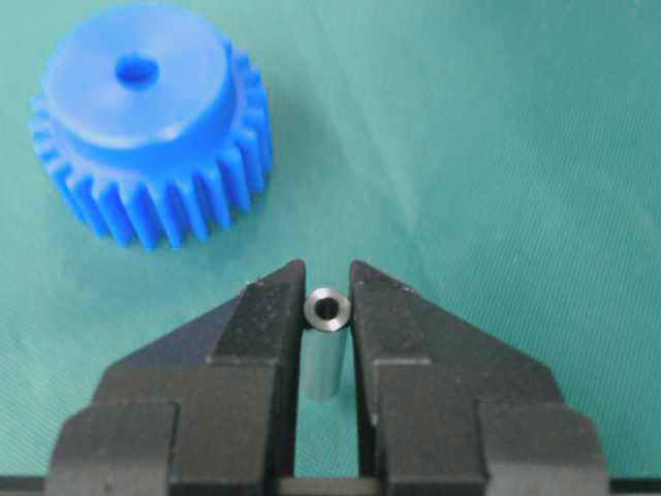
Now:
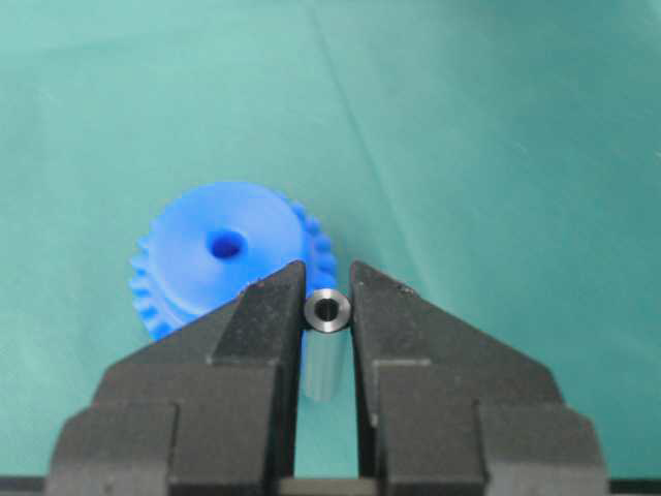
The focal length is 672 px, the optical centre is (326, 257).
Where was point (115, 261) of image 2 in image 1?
[21, 121]
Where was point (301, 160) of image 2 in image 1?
[233, 9]
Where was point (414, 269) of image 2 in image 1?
[364, 114]
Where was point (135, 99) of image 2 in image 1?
out of view
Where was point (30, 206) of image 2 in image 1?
out of view
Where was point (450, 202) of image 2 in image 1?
[403, 44]
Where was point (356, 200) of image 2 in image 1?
[297, 47]
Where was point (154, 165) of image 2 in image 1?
[66, 21]
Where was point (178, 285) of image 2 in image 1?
[79, 114]
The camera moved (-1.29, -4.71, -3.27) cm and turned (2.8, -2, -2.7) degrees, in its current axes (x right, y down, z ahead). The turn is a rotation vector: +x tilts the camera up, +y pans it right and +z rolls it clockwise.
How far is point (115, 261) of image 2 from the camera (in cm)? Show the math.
In image 1: (21, 121)
Lens distortion: small
Without the rotation = (21, 121) rotated by (-2.8, 2, 2.7) degrees = (57, 143)
Disparity in y = 143 − 261 = -118 px
Pixels from centre = 143 − 257 = -114 px
Depth = (focal length × move down − pixels from centre × move ahead) / disparity = (672 × (-4.71) − (-114) × (-3.27)) / (-118) = (-3165.12 − 372.78) / (-118) = -3537.9 / (-118) = 30.0 cm
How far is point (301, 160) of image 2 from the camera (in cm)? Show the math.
In image 1: (233, 9)
Lens distortion: small
Without the rotation = (233, 9) rotated by (-2.8, 2, 2.7) degrees = (269, 43)
Disparity in y = 43 − 160 = -117 px
Pixels from centre = 43 − 257 = -214 px
Depth = (focal length × move down − pixels from centre × move ahead) / disparity = (672 × (-4.71) − (-214) × (-3.27)) / (-117) = (-3165.12 − 699.78) / (-117) = -3864.9 / (-117) = 33.0 cm
